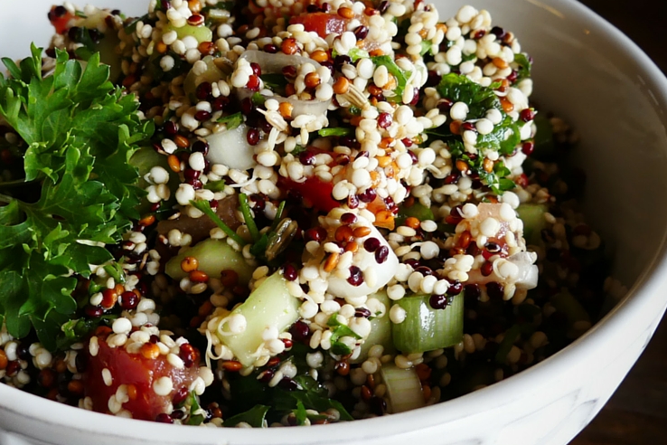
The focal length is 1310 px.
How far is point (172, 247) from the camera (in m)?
0.235
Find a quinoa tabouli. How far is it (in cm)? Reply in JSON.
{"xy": [259, 204], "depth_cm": 23.1}
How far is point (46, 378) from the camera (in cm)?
22.6
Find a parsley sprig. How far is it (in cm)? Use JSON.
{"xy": [45, 203], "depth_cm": 22.4}
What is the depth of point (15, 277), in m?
0.222
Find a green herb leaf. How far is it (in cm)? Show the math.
Location: (468, 94)
Opposite edges: (441, 80), (499, 109)
Span in pixels = sqrt((499 - 441)^2 + (109 - 80)^2) = 65 px
Physical span ≈ 1.2 cm
Distance from the camera = focal length * physical span / span in pixels = 1310 * 1.2 / 65 = 24.2 cm
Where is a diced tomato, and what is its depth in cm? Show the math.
Location: (134, 381)
Opposite edges: (82, 374), (190, 387)
Span in pixels = sqrt((190 - 82)^2 + (387 - 374)^2) = 109 px
Physical span ≈ 1.8 cm
Distance from the camera = focal length * physical span / span in pixels = 1310 * 1.8 / 109 = 21.6 cm
